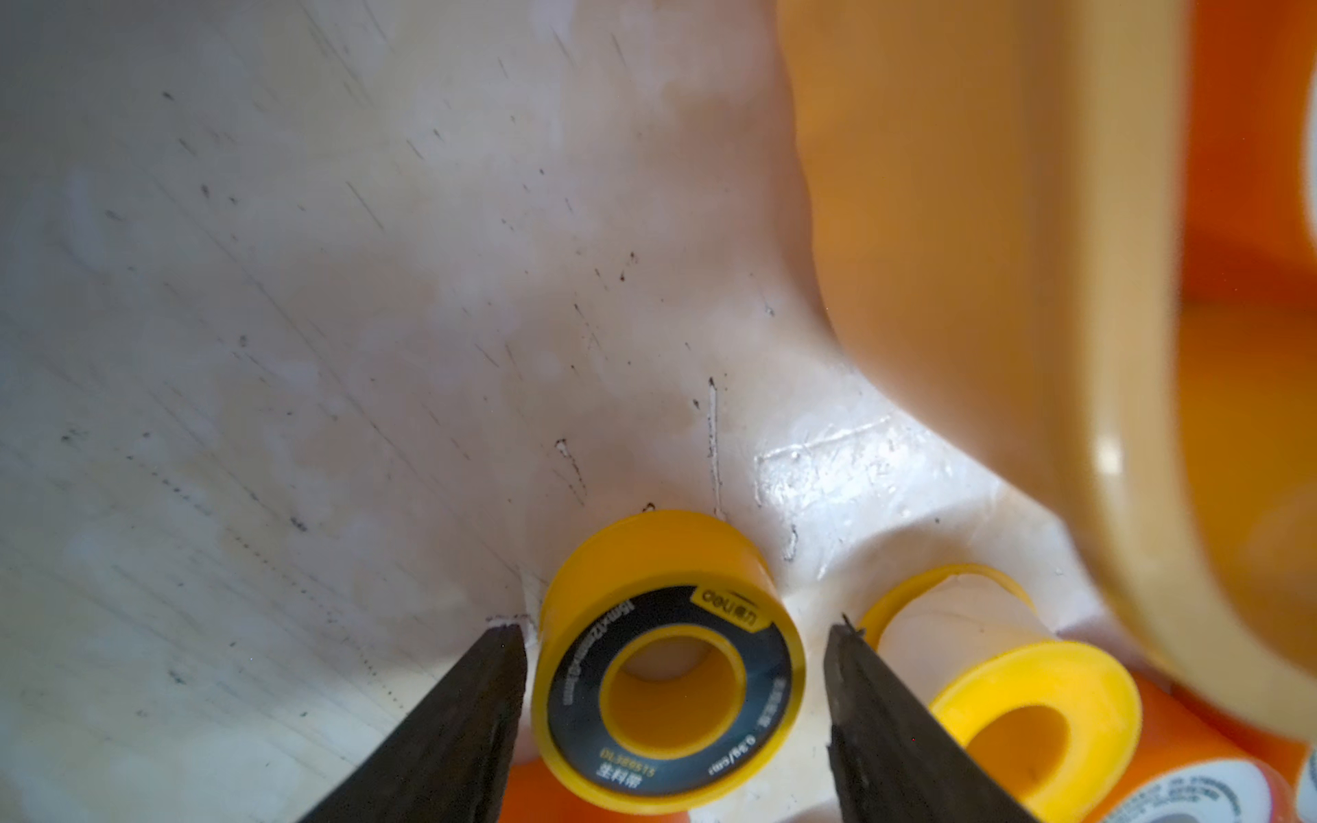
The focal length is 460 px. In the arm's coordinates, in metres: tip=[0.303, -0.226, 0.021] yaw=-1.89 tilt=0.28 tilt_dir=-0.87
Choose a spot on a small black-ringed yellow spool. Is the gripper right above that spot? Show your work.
Small black-ringed yellow spool: pixel (669, 669)
Where the gripper would land: (662, 658)
Error right in the image ≈ 0.001 m
Error up in the image ≈ -0.004 m
Image right, in the arm's axes = (cos(yaw), sin(yaw)) = (cos(-1.89), sin(-1.89)) = (-0.314, -0.949)
Image up, in the arm's axes = (-sin(yaw), cos(yaw)) = (0.949, -0.314)
Move = error right · image right + error up · image up = 0.001 · (-0.314, -0.949) + (-0.004) · (0.949, -0.314) = (-0.004, 0.000) m
Goal = tip + move = (0.303, -0.226) + (-0.004, 0.000) = (0.299, -0.226) m
Distance to move = √((-0.004)² + 0.000²) = 0.004 m
Lined up (within 0.02 m)? 0.004 < 0.02, so yes
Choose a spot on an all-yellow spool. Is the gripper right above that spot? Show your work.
All-yellow spool: pixel (998, 677)
Where the gripper would land: (662, 658)
Error right in the image ≈ 0.061 m
Error up in the image ≈ 0.002 m
Image right, in the arm's axes = (cos(yaw), sin(yaw)) = (cos(-1.89), sin(-1.89)) = (-0.314, -0.949)
Image up, in the arm's axes = (-sin(yaw), cos(yaw)) = (0.949, -0.314)
Move = error right · image right + error up · image up = 0.061 · (-0.314, -0.949) + 0.002 · (0.949, -0.314) = (-0.017, -0.059) m
Goal = tip + move = (0.303, -0.226) + (-0.017, -0.059) = (0.286, -0.285) m
Distance to move = √((-0.017)² + (-0.059)²) = 0.061 m
Lined up (within 0.02 m)? 0.061 ≥ 0.02, so no
